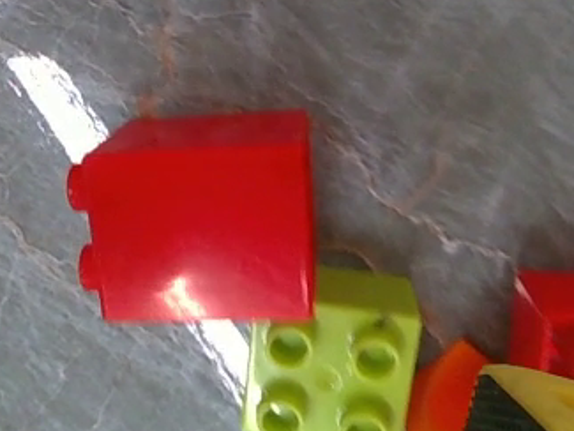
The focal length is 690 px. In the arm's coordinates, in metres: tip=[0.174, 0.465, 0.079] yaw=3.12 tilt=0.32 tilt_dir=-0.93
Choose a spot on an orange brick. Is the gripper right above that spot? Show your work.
Orange brick: at (442, 385)
Spot straight below the gripper: (226, 307)
Error right in the picture ≈ 0.042 m
Error up in the picture ≈ -0.024 m
Picture right, in the arm's axes = (cos(yaw), sin(yaw)) = (cos(3.12), sin(3.12)) = (-1.000, 0.022)
Picture up, in the arm's axes = (-sin(yaw), cos(yaw)) = (-0.022, -1.000)
Move = error right × picture right + error up × picture up = 0.042 × (-1.000, 0.022) + (-0.024) × (-0.022, -1.000) = (-0.041, 0.025) m
New position = tip + move = (0.174, 0.465) + (-0.041, 0.025) = (0.133, 0.490) m
Length of the move = √((-0.041)² + 0.025²) = 0.048 m
Lined up (within 0.02 m)? 0.048 ≥ 0.02, so no
